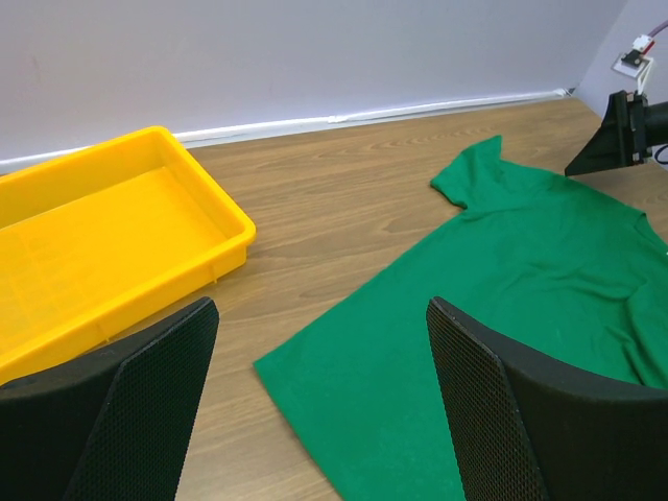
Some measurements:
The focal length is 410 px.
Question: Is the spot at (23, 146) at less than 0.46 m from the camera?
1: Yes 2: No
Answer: 2

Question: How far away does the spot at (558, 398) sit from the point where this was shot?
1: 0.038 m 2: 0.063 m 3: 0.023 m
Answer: 2

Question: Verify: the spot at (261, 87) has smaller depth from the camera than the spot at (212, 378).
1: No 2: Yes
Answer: 1

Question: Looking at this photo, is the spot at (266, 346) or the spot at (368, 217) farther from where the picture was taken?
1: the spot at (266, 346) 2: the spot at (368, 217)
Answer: 2

